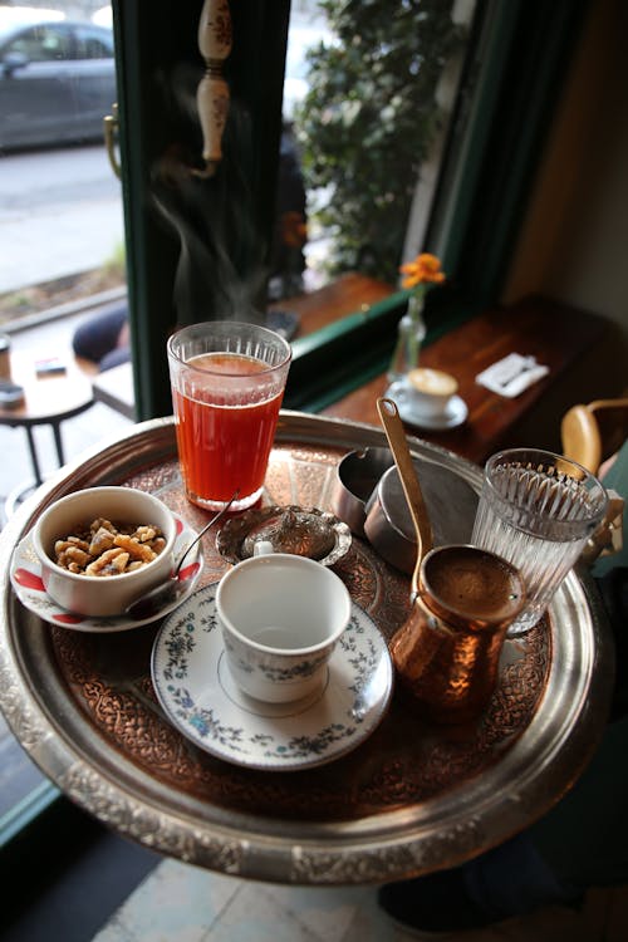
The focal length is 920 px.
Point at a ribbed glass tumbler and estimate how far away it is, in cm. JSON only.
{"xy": [536, 521], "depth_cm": 49.5}
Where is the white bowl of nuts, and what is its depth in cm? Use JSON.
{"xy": [104, 548], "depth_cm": 46.7}
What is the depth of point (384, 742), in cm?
44.6
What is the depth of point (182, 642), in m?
0.46
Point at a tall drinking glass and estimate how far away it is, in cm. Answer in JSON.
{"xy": [226, 408], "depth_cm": 52.1}
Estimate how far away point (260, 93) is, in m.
0.68
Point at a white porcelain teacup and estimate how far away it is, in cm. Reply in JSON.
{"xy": [280, 623], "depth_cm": 45.5}
